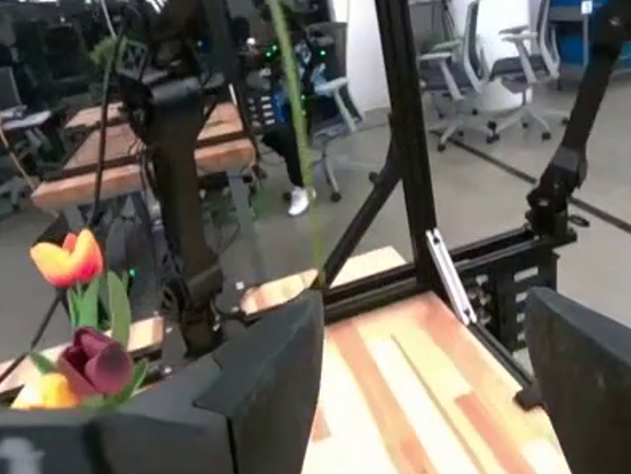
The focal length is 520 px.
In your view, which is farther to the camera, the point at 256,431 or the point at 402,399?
the point at 402,399

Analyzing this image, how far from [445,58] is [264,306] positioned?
335.0 centimetres

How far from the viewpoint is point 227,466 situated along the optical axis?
60mm

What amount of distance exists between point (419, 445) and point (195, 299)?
35.3cm

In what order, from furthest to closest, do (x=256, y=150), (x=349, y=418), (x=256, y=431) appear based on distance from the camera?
(x=256, y=150) > (x=349, y=418) > (x=256, y=431)

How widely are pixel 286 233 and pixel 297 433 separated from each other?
9.810 ft

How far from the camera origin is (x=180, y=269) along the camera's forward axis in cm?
71.0

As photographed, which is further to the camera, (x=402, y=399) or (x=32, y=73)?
(x=32, y=73)

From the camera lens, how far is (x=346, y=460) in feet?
1.890

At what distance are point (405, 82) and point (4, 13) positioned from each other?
4294 mm

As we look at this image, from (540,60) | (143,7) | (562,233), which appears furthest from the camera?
(540,60)

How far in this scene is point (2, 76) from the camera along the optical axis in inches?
155.92

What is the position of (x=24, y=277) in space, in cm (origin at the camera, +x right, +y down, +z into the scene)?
(-171.7, 23.6, 333.2)

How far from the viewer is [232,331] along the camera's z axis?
2.635 feet

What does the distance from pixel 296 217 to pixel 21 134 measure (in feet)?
6.559

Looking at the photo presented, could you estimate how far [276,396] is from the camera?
7.6 cm

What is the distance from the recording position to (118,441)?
4.0 cm

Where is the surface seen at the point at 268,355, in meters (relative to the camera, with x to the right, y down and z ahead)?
(-0.006, 0.017, 0.076)

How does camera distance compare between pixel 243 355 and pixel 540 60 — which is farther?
pixel 540 60

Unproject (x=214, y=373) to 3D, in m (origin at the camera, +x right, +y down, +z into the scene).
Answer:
(-0.013, 0.018, 0.072)

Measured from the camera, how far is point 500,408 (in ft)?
1.924

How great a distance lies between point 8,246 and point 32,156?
0.639m

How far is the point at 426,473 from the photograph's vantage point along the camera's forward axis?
0.536 m
